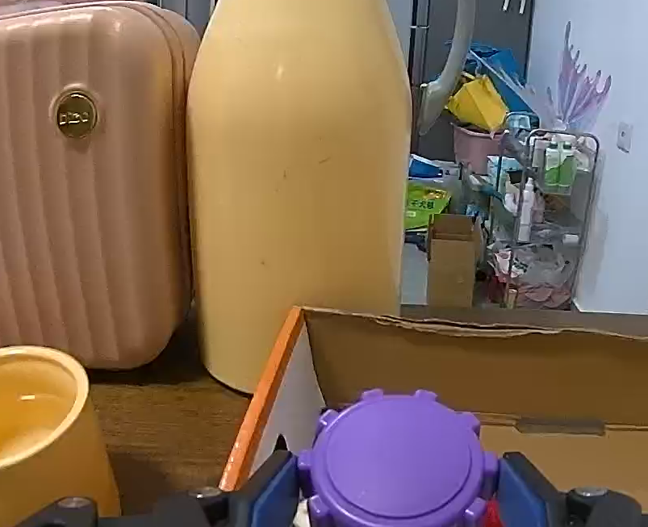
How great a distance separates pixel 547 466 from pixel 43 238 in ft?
1.066

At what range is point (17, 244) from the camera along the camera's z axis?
342 mm

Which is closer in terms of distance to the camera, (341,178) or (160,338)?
(341,178)

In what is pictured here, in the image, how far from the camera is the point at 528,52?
8.697 feet

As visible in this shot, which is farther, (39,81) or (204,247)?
(204,247)

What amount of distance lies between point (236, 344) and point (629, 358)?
239mm

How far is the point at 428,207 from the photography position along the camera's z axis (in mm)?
2579

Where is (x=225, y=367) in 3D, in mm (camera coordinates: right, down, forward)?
(-64, 65, 380)

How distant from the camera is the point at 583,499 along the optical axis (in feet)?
0.320

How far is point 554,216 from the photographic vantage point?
6.316ft

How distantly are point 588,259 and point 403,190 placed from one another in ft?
5.656

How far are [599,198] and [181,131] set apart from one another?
175.4cm

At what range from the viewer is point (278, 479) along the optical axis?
128mm

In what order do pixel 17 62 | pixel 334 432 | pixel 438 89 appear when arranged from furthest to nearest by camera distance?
pixel 438 89 → pixel 17 62 → pixel 334 432

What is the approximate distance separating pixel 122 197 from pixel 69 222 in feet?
0.124

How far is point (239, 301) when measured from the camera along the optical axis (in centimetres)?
36.0

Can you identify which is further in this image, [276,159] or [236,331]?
[236,331]

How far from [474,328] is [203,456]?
0.553 feet

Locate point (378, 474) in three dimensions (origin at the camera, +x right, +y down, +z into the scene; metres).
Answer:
(0.012, 0.050, 0.136)

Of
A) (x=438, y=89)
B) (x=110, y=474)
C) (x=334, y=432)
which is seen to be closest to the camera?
(x=334, y=432)

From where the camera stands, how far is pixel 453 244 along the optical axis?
2.037 meters

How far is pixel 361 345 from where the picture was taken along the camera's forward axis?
33.8 centimetres

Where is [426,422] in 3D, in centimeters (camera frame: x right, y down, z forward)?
(2.6, 4.0, 14.8)
